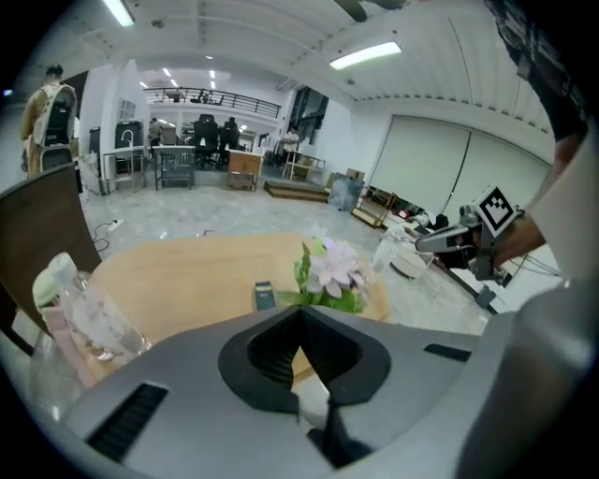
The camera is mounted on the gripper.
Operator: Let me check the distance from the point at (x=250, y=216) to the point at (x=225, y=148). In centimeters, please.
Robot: about 240.8 cm
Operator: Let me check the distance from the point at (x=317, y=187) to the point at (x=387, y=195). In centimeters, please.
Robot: about 181.2 cm
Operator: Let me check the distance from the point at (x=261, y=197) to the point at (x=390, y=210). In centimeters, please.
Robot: about 278.2 cm
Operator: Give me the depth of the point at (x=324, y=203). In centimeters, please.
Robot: about 336.3 cm
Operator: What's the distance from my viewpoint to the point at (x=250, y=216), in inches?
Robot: about 70.7 in
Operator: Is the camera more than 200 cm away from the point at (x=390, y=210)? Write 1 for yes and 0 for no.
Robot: 1
